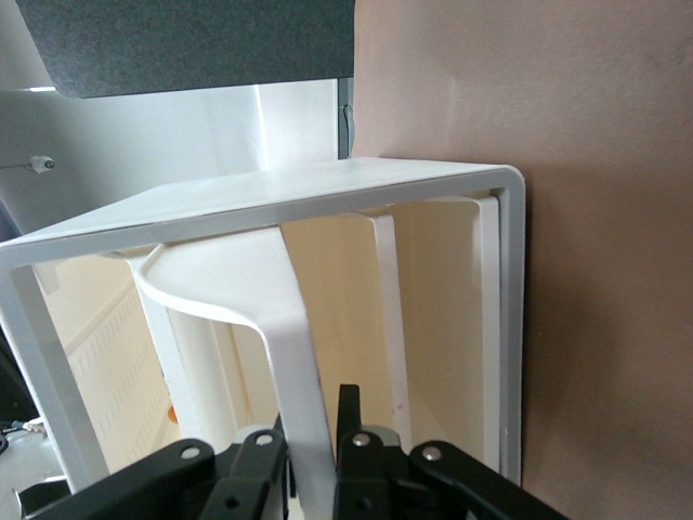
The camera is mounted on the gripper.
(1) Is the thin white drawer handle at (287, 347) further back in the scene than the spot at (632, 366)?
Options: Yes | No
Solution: No
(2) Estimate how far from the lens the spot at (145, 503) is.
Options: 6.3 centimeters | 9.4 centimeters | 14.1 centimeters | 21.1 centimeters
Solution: 9.4 centimeters
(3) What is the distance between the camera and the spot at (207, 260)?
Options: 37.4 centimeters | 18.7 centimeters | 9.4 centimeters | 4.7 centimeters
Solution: 18.7 centimeters
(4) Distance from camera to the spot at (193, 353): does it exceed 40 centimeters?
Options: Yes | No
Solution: No
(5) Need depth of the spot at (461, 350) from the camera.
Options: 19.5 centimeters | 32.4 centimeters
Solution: 32.4 centimeters
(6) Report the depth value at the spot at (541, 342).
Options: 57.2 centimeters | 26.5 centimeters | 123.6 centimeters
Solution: 26.5 centimeters
